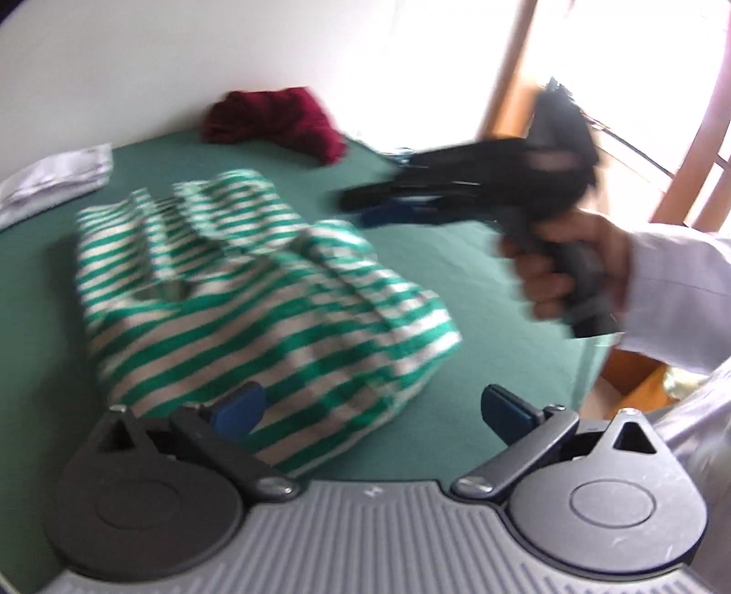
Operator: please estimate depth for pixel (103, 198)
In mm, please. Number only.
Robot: 347
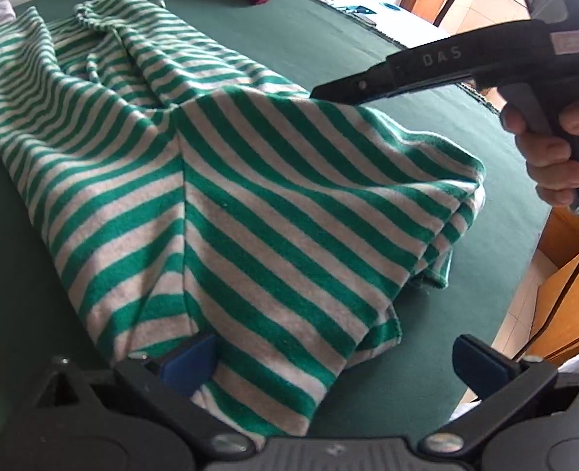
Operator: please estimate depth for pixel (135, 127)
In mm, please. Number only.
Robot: 203
